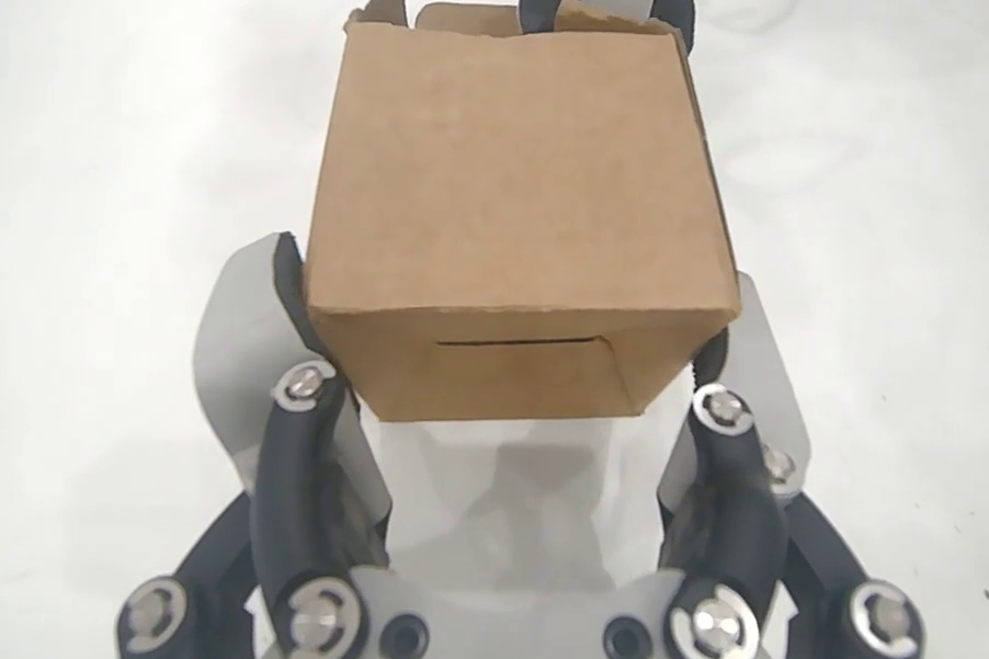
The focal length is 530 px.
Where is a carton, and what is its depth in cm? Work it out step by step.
Location: (520, 191)
Edge pixels: (311, 223), (725, 223)
Apparent span = 725 - 311 = 414 px
Physical span ~ 7.6 cm
Depth = focal length * physical span / apparent span = 530 * 7.6 / 414 = 9.7 cm
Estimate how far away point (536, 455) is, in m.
0.156
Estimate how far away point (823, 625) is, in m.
0.068
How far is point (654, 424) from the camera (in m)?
0.162
